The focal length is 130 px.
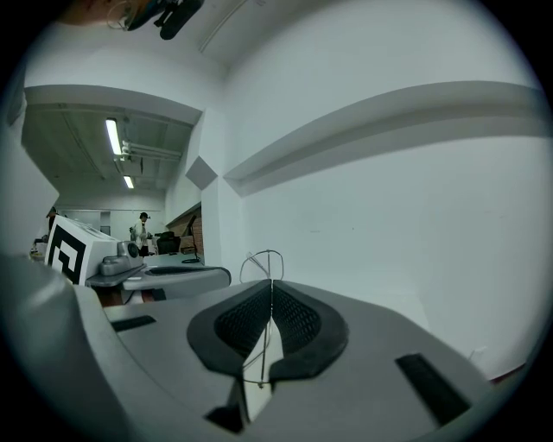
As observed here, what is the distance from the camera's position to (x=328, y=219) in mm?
568

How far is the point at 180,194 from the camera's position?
2.17 m

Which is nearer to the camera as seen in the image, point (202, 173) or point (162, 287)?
point (162, 287)

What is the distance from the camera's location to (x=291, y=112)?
19.68 inches

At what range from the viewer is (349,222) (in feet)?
1.67

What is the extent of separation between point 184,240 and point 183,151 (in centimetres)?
188.2

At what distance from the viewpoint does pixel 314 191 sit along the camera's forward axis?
24.16 inches

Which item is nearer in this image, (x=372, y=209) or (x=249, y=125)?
(x=372, y=209)

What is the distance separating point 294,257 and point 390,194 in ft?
1.76

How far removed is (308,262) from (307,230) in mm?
168

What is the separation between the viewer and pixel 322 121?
43.7 centimetres

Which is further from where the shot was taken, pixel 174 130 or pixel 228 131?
pixel 174 130

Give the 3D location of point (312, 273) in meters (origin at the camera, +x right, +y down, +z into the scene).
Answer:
(0.180, 0.278, 0.616)

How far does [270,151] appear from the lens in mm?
651

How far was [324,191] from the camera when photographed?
1.898ft

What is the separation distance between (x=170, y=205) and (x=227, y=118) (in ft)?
11.68

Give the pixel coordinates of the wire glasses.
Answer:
[263,262]

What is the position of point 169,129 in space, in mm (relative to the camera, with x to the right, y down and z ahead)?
(-2103, -1757, 1837)
